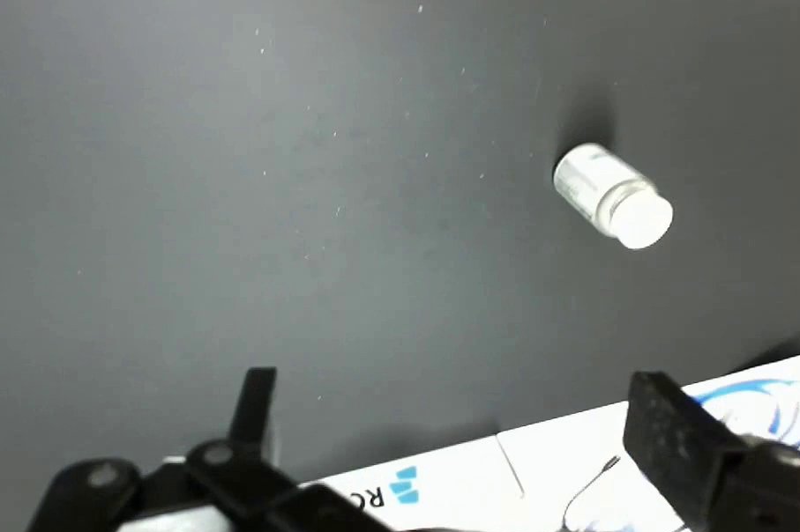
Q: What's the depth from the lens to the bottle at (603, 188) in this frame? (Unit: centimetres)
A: 51.1 cm
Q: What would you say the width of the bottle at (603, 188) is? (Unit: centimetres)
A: 5.1 cm
